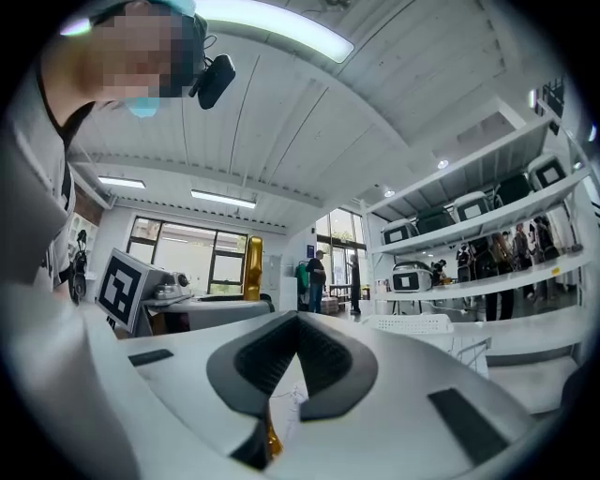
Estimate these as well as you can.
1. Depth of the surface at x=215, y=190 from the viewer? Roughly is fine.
246cm
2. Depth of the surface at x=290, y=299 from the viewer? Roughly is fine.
332cm
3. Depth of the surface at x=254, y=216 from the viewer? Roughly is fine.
349cm
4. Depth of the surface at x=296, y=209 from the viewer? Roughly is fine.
320cm
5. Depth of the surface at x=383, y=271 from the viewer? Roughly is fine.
462cm
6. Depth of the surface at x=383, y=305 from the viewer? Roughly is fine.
327cm
